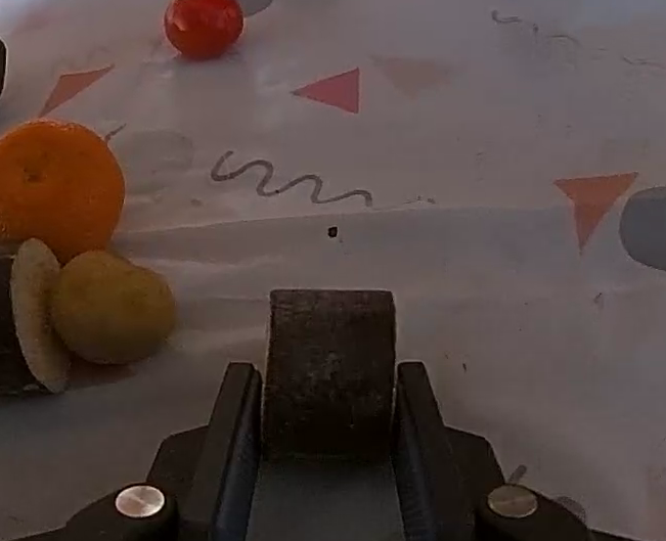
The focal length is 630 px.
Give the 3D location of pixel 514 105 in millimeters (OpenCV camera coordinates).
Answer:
(57, -51, 188)

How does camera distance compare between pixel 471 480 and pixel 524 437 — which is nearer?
pixel 471 480

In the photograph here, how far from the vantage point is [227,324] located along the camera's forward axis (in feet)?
0.470

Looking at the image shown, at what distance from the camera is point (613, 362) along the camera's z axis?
126 millimetres

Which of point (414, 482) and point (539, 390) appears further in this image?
point (539, 390)

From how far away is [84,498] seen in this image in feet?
0.376

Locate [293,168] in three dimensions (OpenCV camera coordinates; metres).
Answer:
(-0.011, -0.029, 0.179)

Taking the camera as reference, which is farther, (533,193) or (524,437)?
(533,193)

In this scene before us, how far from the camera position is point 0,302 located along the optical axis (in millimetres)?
112

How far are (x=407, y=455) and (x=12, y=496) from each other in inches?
3.26

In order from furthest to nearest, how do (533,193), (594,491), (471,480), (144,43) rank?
(144,43) → (533,193) → (594,491) → (471,480)

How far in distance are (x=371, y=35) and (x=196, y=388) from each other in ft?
0.500

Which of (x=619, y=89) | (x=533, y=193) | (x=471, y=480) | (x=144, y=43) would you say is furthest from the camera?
(x=144, y=43)

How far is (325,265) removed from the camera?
15.3cm

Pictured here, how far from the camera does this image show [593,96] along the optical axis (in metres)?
0.188

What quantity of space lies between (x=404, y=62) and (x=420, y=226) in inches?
3.16

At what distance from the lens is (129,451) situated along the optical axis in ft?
0.401

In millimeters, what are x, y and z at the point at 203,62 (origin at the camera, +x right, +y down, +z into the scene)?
(-49, -77, 223)

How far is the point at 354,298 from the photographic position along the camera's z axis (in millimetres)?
114

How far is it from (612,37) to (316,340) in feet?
0.590

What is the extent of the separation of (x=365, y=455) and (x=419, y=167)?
0.296 ft

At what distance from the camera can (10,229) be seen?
14.0cm

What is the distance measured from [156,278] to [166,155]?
66 millimetres
